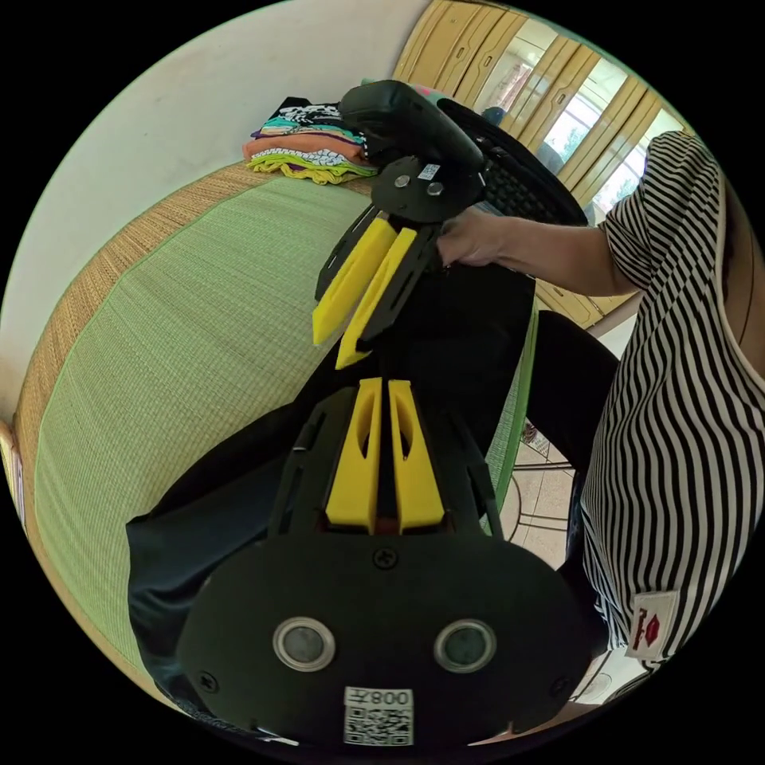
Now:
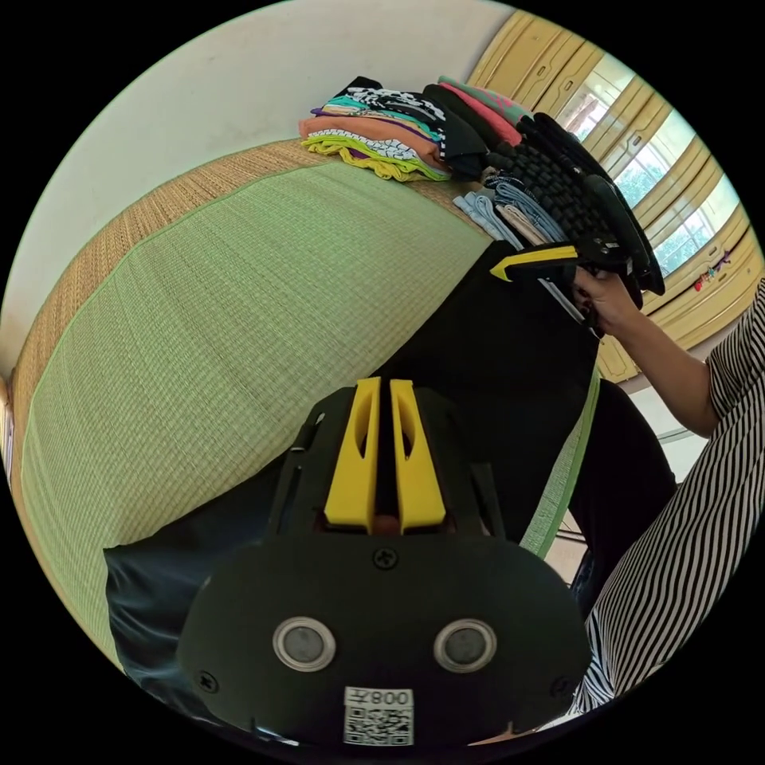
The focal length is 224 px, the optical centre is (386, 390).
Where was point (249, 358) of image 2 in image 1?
[235, 332]
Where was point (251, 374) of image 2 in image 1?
[237, 341]
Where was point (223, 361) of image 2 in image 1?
[215, 337]
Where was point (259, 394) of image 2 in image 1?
[245, 353]
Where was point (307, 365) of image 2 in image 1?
[278, 328]
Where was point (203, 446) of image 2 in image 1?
[207, 400]
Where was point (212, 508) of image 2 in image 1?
[216, 444]
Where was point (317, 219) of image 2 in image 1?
[270, 228]
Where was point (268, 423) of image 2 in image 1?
[254, 372]
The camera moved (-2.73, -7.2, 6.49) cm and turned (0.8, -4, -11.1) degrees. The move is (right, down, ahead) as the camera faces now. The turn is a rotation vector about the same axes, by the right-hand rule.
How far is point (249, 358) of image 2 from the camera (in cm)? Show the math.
Match in image 1: (235, 332)
Lens distortion: too large to triangulate
Estimated depth: about 18.3 cm
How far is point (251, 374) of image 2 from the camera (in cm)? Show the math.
Match in image 1: (237, 341)
Lens distortion: too large to triangulate
Estimated depth: about 18.0 cm
